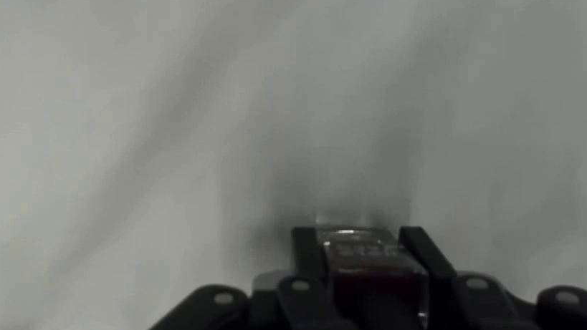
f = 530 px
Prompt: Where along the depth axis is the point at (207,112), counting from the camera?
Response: 0.174 metres

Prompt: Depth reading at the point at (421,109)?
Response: 0.176 metres

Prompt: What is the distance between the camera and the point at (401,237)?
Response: 0.167 metres

